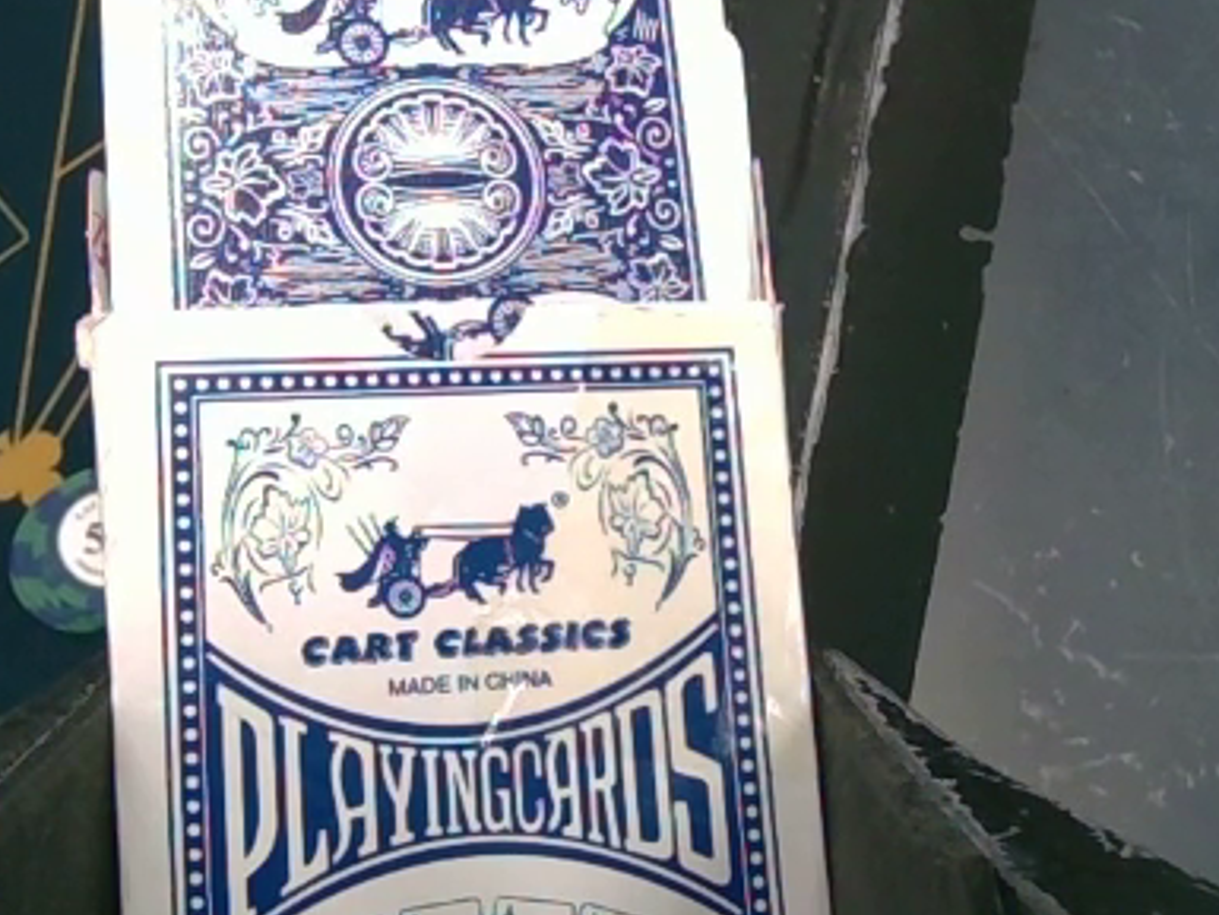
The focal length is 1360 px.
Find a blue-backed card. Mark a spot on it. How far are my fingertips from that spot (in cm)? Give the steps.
Where the fingertips would meet: pixel (483, 673), depth ≈ 14.8 cm
Blue-backed card: pixel (429, 118), depth ≈ 13.6 cm
Ahead = object depth − fingertip depth = 13.6 − 14.8 = -1.2 cm
Right of the fingertips ≈ -0.5 cm
Down from the fingertips ≈ -5.7 cm
Straight-line distance = √(ahead² + right² + down²) = √((-1.2)² + (-0.5)² + (-5.7)²) = 5.8 cm
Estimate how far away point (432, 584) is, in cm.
12.4
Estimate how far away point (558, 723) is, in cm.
12.3
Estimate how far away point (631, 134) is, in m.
0.14
